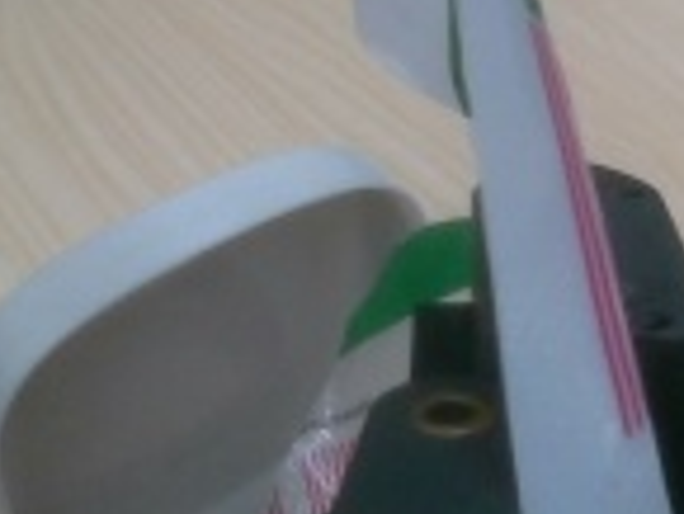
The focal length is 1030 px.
1. what depth is the point at (77, 214) at
[1] 1393 mm [2] 378 mm [3] 2676 mm [4] 725 mm
2
2. Please tell me the depth of the point at (176, 450) as seen from the camera.
[1] 75 mm [2] 16 mm [3] 166 mm [4] 34 mm
3
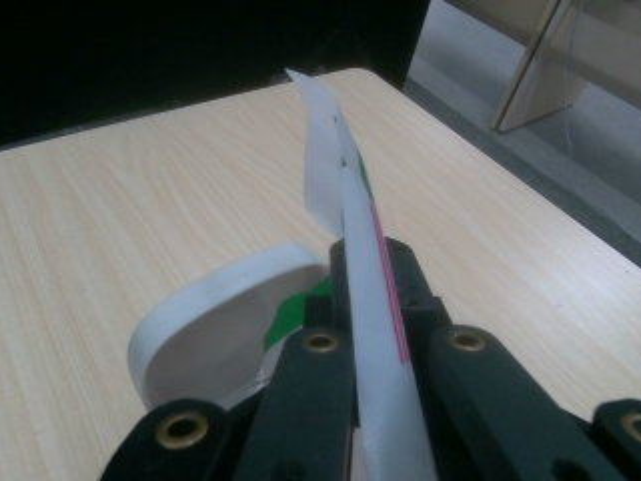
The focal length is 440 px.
3. what depth is the point at (435, 197) at
[1] 635 mm [2] 314 mm [3] 446 mm
3
4. Please tell me the depth of the point at (457, 43) as seen from the camera.
[1] 3553 mm [2] 2325 mm [3] 1522 mm [4] 5429 mm
2
